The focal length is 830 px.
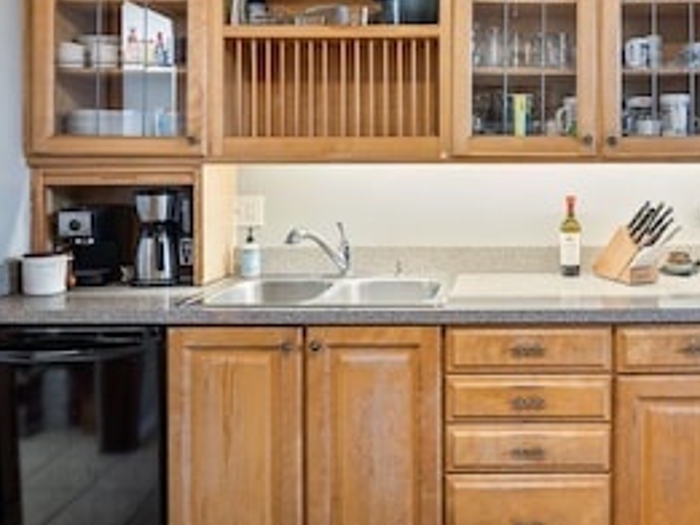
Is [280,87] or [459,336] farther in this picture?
[280,87]

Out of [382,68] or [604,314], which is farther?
[382,68]

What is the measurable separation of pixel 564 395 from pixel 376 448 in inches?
22.7

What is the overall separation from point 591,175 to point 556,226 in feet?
0.76

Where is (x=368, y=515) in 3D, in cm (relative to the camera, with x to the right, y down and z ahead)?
(8, 74, 259)

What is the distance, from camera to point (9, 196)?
2.98 meters

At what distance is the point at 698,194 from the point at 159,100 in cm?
193

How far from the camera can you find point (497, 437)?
8.12 ft

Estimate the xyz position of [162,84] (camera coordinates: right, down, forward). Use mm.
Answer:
(-608, -613, 2965)

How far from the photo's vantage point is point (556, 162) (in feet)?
8.87

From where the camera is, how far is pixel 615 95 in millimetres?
2598

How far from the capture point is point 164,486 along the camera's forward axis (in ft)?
8.88

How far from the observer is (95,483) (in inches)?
107

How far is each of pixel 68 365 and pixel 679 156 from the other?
197 centimetres

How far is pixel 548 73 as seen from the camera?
270cm

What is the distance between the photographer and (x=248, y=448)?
264 centimetres

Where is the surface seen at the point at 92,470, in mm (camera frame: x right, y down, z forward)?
(-704, 585, 2713)

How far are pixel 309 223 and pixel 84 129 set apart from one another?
811 mm

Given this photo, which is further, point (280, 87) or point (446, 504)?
point (280, 87)

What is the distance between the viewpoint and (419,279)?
3.10 metres

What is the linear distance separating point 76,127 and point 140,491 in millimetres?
1205
